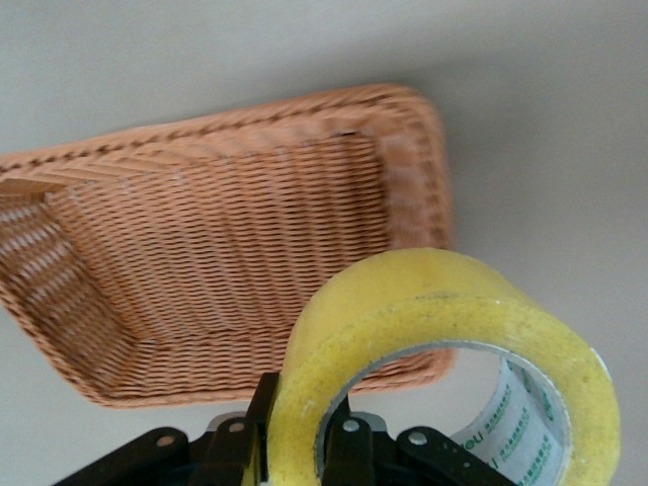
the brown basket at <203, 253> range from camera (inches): 13.7
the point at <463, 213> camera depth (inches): 12.6
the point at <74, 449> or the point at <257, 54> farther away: point at <74, 449>
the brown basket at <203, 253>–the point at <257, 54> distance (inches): 6.8
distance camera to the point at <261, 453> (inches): 5.0
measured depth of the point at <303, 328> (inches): 5.9
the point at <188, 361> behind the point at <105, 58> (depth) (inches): 4.4
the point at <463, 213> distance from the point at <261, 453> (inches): 9.9
